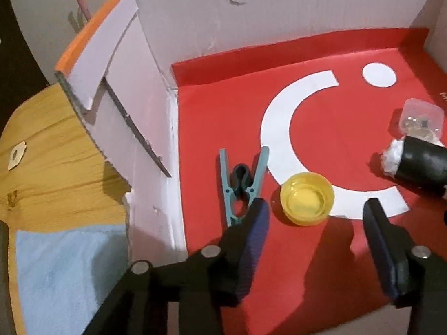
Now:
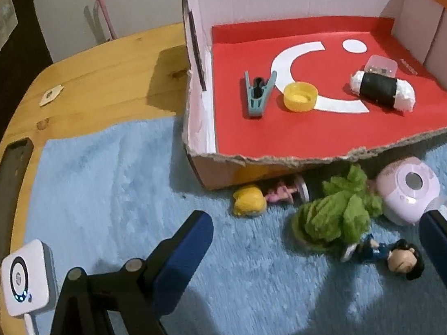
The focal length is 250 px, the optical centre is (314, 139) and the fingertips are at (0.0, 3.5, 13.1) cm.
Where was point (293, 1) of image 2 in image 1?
[287, 13]
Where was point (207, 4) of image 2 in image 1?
[158, 33]
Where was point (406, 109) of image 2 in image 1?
out of view
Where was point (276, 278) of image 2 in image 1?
out of view
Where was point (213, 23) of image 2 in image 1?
[172, 59]
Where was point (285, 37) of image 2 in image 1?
[281, 67]
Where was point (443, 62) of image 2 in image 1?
out of view
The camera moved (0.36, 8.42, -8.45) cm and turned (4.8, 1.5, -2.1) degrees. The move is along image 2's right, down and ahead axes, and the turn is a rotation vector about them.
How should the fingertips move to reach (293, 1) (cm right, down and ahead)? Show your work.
Match in image 1: (287, 13)
Lens distortion: too large to triangulate
Depth ≈ 27.6 cm
Right of the camera ≈ -2.7 cm
Down from the camera ≈ -17.1 cm
From the fingertips = (right, down, depth) − fingertips = (-2.7, -17.1, 27.6) − (0.0, 3.5, 13.1) = (-2.7, -20.6, 14.5) cm
If I closed now, would that point be between the fingertips? no
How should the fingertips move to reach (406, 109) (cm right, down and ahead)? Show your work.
Match in image 1: out of view, so can't triangulate
Depth ≈ 22.5 cm
Right of the camera ≈ 8.6 cm
Down from the camera ≈ -2.9 cm
From the fingertips = (right, down, depth) − fingertips = (8.6, -2.9, 22.5) − (0.0, 3.5, 13.1) = (8.6, -6.4, 9.4) cm
If I closed now, would that point be between the fingertips? no
